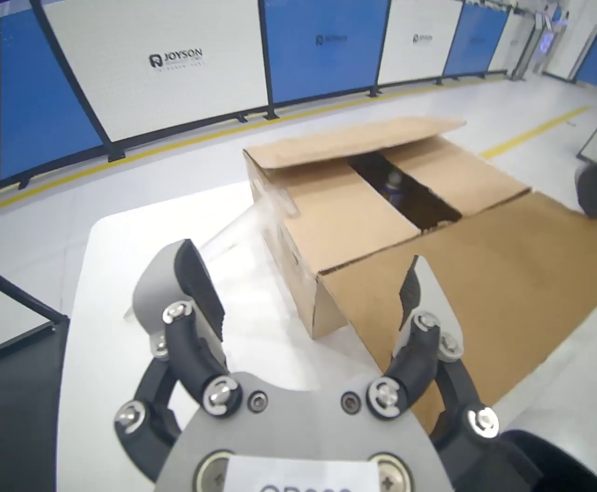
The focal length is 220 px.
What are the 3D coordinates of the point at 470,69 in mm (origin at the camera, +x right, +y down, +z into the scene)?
(2345, -2462, 2858)

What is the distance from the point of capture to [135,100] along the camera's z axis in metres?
1.727

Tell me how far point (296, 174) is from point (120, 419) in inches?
10.42

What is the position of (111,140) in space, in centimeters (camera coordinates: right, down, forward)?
(-162.1, -90.6, 180.2)

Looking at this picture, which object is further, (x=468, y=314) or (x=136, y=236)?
(x=136, y=236)

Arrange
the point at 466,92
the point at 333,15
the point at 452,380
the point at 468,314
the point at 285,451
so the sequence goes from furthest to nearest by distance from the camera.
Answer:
the point at 466,92 > the point at 333,15 > the point at 468,314 > the point at 452,380 > the point at 285,451

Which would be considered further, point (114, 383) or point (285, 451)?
point (114, 383)

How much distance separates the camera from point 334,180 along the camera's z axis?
0.273m

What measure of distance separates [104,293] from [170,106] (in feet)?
7.058

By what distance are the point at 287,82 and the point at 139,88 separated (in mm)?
1252

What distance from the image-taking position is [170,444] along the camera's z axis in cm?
6.1

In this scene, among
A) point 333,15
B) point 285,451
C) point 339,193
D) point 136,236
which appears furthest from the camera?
point 333,15

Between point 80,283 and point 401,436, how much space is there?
1.679 ft

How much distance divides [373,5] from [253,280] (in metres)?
2.827

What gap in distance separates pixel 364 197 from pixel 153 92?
7.588 ft

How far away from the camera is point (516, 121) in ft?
6.983

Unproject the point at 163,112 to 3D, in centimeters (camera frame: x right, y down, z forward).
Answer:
(-120.4, -116.8, 186.5)

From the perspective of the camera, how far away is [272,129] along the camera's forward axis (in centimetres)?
203.3

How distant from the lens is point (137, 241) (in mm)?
423

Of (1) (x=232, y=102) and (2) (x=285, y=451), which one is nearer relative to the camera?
(2) (x=285, y=451)

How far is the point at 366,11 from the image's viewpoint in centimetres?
188.8

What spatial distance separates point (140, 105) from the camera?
1.764m

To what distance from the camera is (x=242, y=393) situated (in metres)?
0.062
